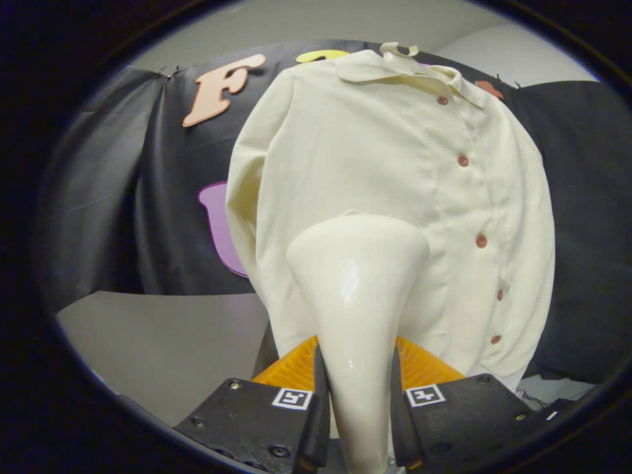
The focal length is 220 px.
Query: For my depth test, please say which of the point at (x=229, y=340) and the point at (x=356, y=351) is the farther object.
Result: The point at (x=229, y=340)
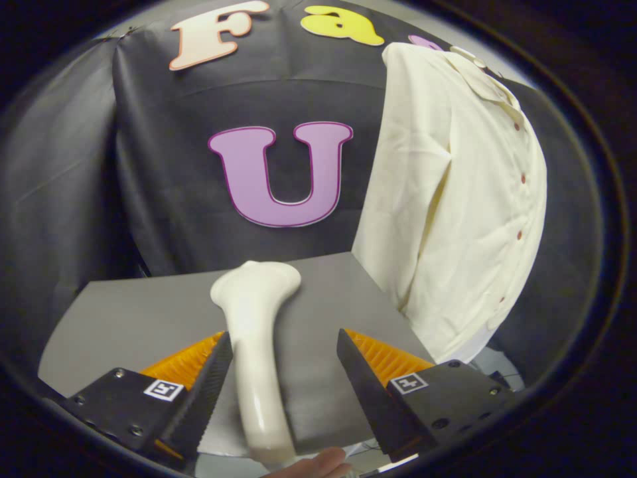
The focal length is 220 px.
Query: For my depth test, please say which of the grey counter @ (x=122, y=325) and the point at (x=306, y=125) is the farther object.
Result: The point at (x=306, y=125)
